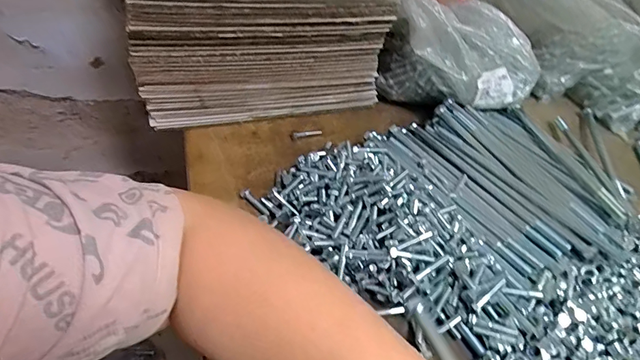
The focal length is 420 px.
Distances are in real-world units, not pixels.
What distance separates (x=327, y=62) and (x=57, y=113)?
1.659ft

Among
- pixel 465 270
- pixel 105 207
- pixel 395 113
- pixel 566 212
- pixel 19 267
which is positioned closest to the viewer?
pixel 19 267

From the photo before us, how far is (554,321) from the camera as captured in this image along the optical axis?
1.328 feet

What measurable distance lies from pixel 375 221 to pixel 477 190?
15.7cm

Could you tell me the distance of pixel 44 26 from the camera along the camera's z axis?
0.601 meters

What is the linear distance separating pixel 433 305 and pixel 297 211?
0.604ft

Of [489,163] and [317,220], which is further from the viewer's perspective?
[489,163]

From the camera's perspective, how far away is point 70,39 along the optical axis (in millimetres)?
639

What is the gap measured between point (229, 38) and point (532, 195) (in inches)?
16.92

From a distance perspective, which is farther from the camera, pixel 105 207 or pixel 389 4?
pixel 389 4

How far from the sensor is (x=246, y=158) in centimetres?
56.0

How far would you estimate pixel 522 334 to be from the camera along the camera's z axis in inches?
15.79

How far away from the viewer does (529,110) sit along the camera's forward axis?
0.773 metres

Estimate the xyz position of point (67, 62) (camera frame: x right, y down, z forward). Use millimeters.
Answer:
(-407, -189, 677)

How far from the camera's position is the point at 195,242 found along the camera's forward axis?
23.8 cm

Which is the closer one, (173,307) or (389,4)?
(173,307)

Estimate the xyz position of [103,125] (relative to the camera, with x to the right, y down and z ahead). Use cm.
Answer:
(-41.3, -10.4, 80.4)

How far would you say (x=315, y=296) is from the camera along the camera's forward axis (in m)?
0.221

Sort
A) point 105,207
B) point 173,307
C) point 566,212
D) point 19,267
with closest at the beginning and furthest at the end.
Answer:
point 19,267
point 105,207
point 173,307
point 566,212

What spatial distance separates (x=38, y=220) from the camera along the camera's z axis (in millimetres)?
181

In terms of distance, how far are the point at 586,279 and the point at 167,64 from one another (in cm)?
55.3

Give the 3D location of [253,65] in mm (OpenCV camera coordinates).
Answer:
(-91, -157, 578)

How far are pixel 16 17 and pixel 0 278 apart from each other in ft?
1.901
